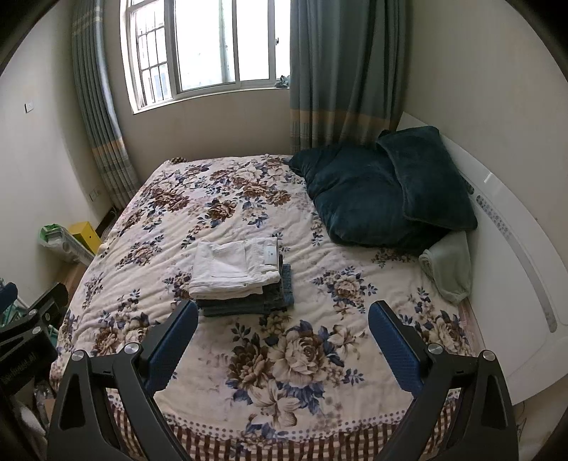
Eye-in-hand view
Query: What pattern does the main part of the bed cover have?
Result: It has a print of large brown and blue flowers on a pale background.
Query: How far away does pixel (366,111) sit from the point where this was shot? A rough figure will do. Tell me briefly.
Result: About 130cm from the camera.
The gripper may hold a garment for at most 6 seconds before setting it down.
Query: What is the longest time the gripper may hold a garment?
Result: 6 seconds
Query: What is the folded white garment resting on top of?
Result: Folded dark blue-grey fabric
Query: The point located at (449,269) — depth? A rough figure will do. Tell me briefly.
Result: I'd estimate 67cm.
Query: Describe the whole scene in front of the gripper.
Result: A bed with a patterned cover stands in a room below a window with long grey curtains. A small stack of folded clothes lies in the middle of the bed, and dark bedding is piled at the far right corner. Two dark gripper arms reach in from the bottom of the view.
